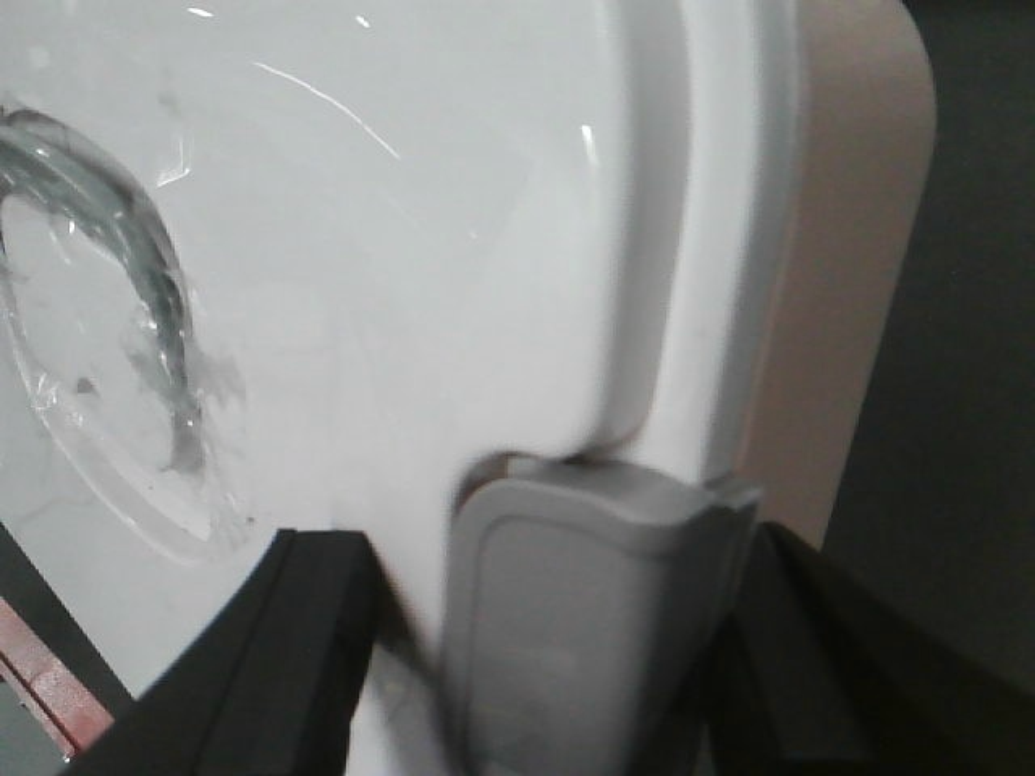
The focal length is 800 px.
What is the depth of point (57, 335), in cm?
16.8
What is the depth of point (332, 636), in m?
0.086
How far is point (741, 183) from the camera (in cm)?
7.1
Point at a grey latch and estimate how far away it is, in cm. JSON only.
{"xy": [594, 573], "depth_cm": 7.9}
